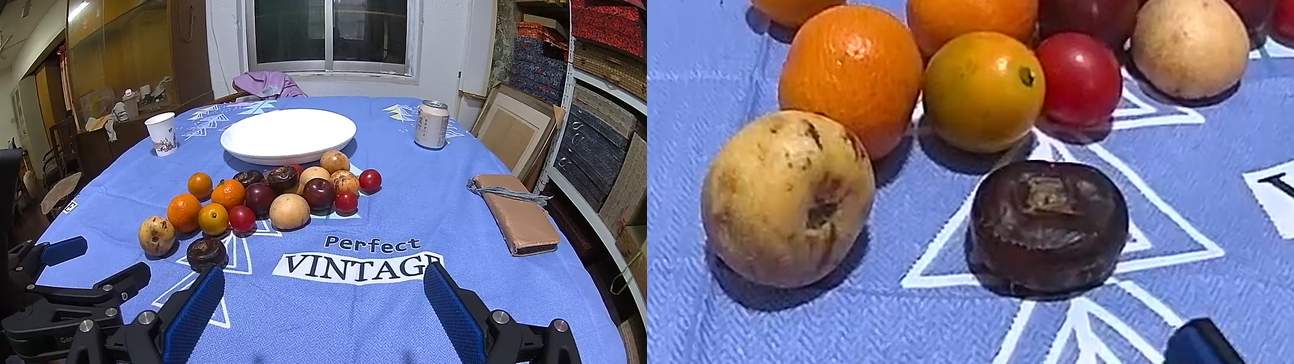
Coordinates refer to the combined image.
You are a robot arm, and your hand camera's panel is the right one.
Give your best guess for how wide the dark brown fruit at column 1048, row 228 is.
Around 4.3 centimeters across.
The yellow pear-like fruit at column 786, row 199 from the dark brown fruit at column 1048, row 228, distance?
6.8 centimeters or so.
